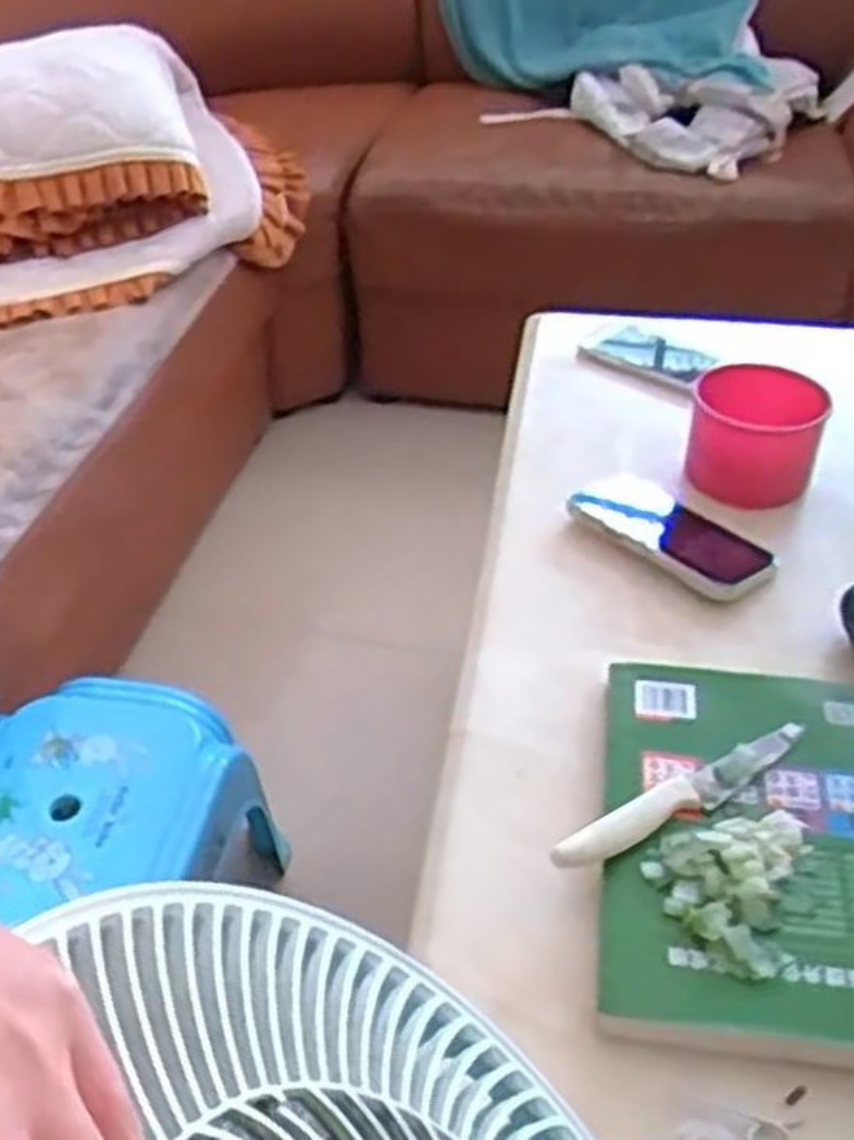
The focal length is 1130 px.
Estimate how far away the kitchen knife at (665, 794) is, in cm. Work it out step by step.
Opposite edges: (550, 858), (800, 737)
Actual span parallel to the image plane ≈ 14.7 cm
Span in the image = √((800 − 550)² + (858 − 737)²) = 278 px
Distance from the camera = focal length × actual span / span in the image = 1130 × 14.7 / 278 = 59.8 cm
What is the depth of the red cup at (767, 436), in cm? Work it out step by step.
Opposite edges: (688, 435), (823, 435)
Actual span parallel to the image plane ≈ 9.9 cm
Span in the image = 823 − 688 = 135 px
Distance from the camera = focal length × actual span / span in the image = 1130 × 9.9 / 135 = 82.9 cm
